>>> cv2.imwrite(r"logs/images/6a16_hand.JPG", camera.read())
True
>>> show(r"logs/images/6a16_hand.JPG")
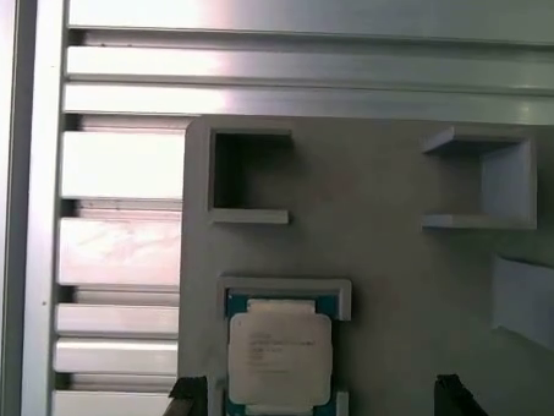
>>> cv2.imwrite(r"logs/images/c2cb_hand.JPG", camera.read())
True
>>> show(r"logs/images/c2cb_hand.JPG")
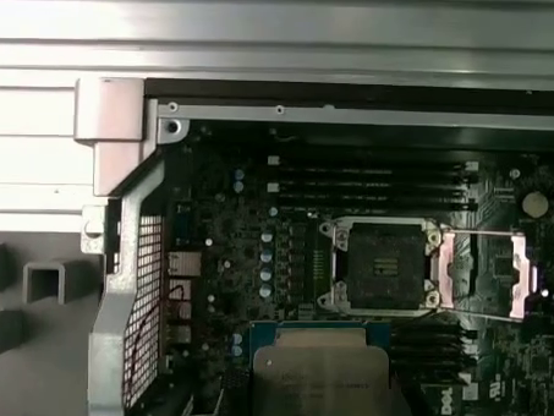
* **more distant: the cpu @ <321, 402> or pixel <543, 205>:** Pixel <543, 205>
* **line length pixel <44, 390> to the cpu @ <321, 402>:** 325 mm
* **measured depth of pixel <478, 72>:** 393 mm
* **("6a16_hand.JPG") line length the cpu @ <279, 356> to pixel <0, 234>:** 140 mm
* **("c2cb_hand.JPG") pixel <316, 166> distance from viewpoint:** 371 mm
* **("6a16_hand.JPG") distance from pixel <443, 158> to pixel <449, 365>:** 94 mm
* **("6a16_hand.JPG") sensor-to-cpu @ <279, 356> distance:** 203 mm
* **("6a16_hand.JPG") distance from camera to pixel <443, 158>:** 219 mm
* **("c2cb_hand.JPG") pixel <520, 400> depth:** 369 mm
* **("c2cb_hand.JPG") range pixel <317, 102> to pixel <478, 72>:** 233 mm
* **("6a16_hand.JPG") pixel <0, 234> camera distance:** 226 mm
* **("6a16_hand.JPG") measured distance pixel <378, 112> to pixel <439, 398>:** 133 mm
